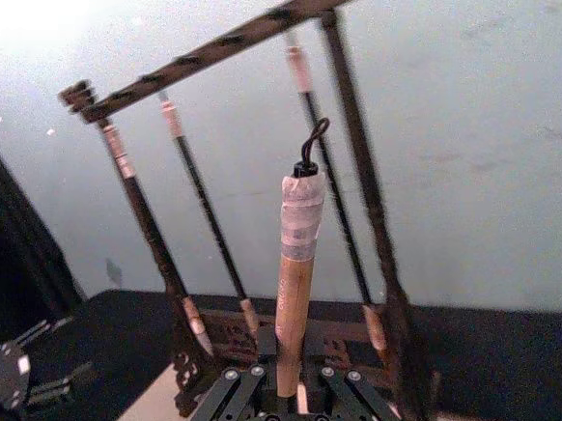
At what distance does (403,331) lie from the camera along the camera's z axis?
27.2 centimetres

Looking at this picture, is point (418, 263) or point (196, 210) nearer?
point (418, 263)

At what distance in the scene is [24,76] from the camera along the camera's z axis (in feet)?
2.284

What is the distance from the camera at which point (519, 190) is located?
1.191 ft

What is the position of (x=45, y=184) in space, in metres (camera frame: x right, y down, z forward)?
(-0.528, -0.058, 0.837)

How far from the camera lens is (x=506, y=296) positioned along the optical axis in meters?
0.413

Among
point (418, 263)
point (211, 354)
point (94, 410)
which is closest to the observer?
point (211, 354)

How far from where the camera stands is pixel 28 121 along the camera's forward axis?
2.478ft

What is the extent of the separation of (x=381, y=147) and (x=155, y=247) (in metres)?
0.258

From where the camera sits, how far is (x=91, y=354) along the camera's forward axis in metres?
0.624

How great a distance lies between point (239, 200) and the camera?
1.826 feet

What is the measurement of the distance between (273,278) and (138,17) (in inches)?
16.34

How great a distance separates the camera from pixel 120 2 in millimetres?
510

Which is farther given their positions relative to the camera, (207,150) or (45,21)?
(45,21)

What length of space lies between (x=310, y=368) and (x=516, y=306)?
370mm

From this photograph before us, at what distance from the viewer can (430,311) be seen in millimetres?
452

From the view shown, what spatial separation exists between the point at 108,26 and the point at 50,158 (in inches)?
14.45

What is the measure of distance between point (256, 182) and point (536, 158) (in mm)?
320

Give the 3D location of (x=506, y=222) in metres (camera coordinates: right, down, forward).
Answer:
(0.224, 0.012, 0.381)

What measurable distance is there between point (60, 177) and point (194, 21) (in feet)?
1.681

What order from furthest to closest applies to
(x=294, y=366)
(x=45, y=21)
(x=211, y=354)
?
1. (x=45, y=21)
2. (x=211, y=354)
3. (x=294, y=366)

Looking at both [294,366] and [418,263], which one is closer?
[294,366]

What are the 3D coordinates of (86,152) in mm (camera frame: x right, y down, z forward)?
(-364, -109, 700)
